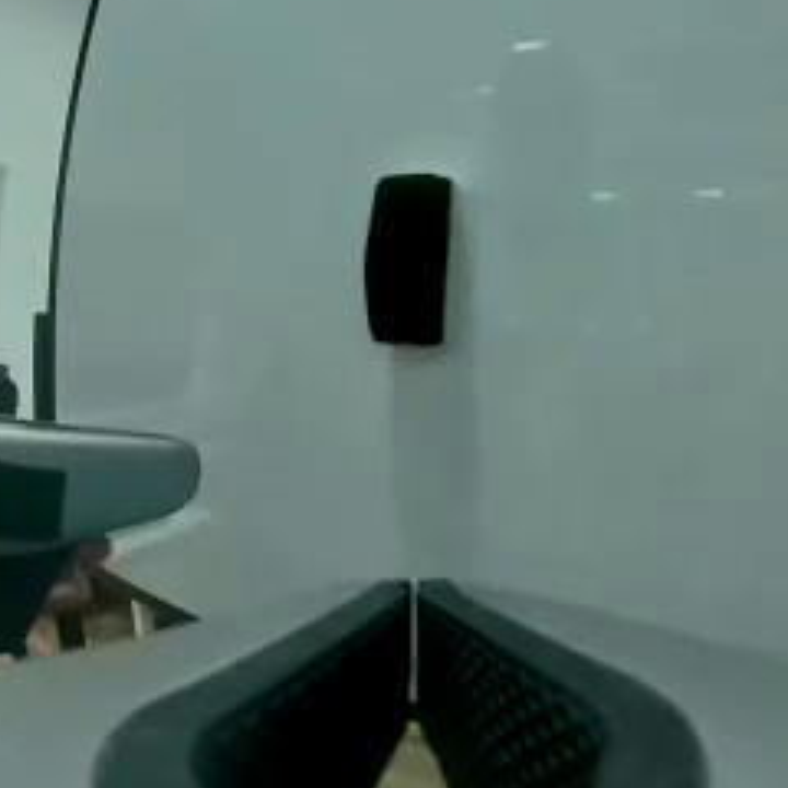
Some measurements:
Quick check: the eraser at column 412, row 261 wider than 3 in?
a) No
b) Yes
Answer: a
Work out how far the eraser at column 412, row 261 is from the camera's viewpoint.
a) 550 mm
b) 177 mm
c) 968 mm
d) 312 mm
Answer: d
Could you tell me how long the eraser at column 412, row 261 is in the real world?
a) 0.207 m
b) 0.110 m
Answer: b
